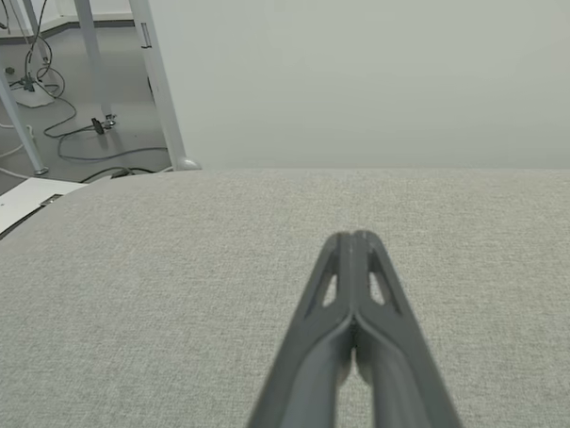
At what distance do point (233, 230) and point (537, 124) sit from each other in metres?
0.478

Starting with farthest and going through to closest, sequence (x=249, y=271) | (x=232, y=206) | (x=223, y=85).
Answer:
(x=223, y=85)
(x=232, y=206)
(x=249, y=271)

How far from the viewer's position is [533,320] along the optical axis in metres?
0.260

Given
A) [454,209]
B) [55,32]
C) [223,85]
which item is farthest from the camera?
[55,32]

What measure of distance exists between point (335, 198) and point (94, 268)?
0.667 feet

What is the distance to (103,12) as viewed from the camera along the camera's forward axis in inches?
109.79

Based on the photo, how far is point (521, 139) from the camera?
2.059ft

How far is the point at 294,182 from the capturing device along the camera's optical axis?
45.3cm

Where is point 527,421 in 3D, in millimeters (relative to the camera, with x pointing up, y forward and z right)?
(-103, 212, 119)

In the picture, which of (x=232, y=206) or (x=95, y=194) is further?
(x=95, y=194)

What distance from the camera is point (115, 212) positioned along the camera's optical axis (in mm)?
444

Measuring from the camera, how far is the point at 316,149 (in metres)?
0.722

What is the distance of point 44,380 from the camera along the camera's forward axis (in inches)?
11.05

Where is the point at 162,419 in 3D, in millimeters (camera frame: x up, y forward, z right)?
(-108, 246, -64)

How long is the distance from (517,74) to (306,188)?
360 mm

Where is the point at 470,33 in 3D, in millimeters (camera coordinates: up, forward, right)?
(233, 566, 238)

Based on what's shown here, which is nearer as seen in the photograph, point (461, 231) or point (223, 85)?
point (461, 231)

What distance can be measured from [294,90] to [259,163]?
14.1 cm

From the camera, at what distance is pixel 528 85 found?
0.584 metres

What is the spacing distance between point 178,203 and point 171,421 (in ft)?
0.751

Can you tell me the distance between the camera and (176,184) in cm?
48.1

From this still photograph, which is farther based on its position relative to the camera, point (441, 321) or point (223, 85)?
point (223, 85)

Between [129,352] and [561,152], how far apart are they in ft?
2.033
